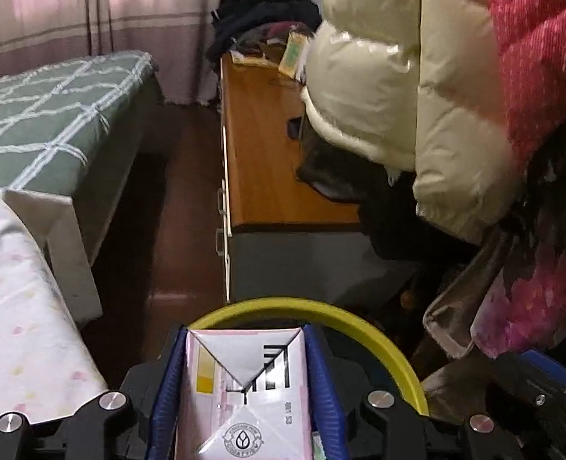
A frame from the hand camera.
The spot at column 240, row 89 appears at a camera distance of one hundred twenty-nine centimetres.
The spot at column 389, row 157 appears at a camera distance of thirty-four centimetres.
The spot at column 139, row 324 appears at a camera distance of one hundred fourteen centimetres.
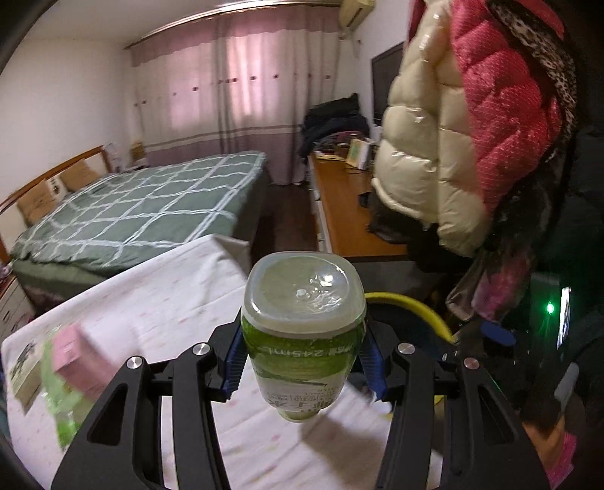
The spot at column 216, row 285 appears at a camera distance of thirty-six centimetres.
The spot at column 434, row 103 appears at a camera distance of twenty-nine centimetres.
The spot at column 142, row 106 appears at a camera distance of two hundred twenty-seven centimetres.
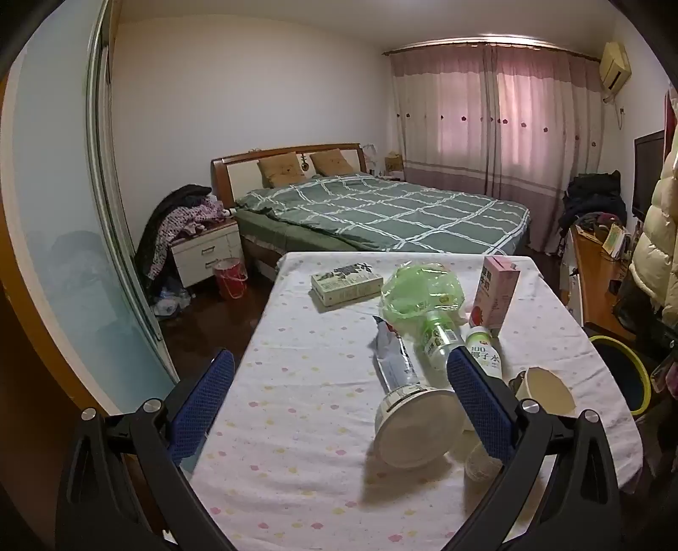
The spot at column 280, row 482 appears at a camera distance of twenty centimetres.
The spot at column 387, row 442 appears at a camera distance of nineteen centimetres.
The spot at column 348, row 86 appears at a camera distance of two hundred sixty-seven centimetres.
